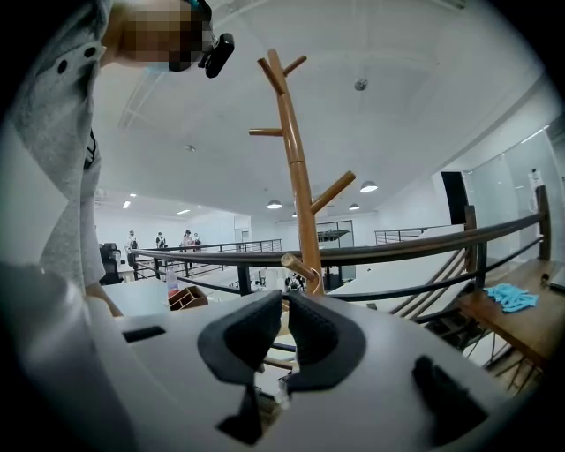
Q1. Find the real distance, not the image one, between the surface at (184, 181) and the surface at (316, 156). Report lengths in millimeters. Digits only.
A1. 4436

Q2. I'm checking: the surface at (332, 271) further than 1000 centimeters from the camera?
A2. no

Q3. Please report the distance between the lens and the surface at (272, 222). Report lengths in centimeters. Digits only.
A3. 718.2

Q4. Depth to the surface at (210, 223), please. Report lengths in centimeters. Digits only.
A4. 582.3

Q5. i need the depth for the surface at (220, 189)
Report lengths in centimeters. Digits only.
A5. 467.8

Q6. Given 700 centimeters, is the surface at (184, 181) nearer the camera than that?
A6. yes

